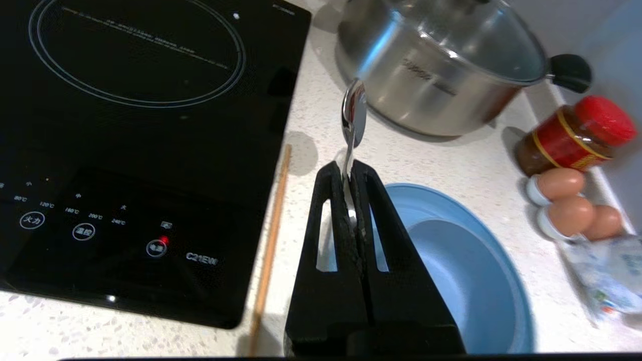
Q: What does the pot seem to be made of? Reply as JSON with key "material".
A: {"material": "metal"}
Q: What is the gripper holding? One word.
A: Spoon
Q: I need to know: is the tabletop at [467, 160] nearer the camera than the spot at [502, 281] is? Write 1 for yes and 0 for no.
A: 0
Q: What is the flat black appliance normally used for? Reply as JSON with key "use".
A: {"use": "cooking food"}
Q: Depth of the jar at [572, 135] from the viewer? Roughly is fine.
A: Approximately 41 cm
